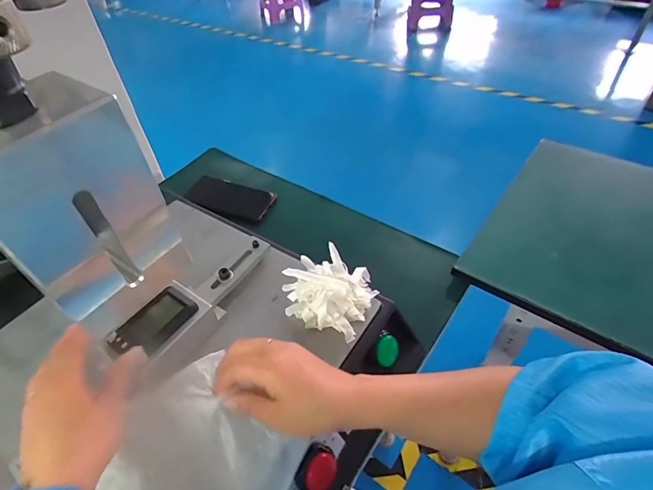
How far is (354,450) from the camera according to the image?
410 mm

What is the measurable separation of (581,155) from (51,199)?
2.576 feet

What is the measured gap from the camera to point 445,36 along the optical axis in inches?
91.11

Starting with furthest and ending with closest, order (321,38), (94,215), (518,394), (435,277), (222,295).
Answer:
(321,38)
(435,277)
(222,295)
(518,394)
(94,215)

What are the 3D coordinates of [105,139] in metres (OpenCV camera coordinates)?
(-0.141, -0.067, 0.244)

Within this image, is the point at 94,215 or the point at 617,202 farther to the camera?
the point at 617,202

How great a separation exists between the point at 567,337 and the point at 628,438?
0.303m

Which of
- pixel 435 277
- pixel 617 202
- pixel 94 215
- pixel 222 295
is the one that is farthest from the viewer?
pixel 617 202

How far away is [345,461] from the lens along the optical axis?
15.94 inches

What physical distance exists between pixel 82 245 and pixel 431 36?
2775 millimetres

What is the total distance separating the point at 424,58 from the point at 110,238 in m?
2.612

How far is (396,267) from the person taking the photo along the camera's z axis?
0.633m

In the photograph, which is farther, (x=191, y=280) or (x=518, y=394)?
(x=191, y=280)

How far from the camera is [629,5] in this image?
208.9cm

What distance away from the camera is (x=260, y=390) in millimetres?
330

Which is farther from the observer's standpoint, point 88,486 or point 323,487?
point 323,487

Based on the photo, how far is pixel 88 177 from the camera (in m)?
0.245

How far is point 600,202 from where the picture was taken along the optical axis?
2.140 ft

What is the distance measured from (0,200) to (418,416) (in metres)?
0.342

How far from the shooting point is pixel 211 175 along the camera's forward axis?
73.9 centimetres

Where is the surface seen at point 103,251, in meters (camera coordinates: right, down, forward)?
(-0.160, 0.005, 0.276)

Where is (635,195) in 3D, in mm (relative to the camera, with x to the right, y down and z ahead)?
(505, -81, 649)

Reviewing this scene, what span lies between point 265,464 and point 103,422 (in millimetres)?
134
